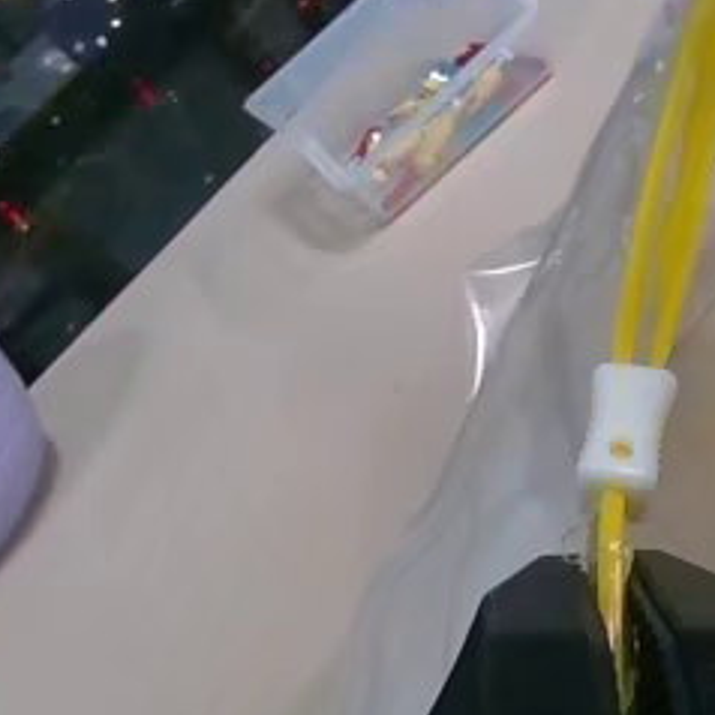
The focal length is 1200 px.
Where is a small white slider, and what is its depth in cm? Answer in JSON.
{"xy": [632, 398], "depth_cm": 9.7}
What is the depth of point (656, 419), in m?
0.10
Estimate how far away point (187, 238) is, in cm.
60.7
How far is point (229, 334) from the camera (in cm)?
48.0
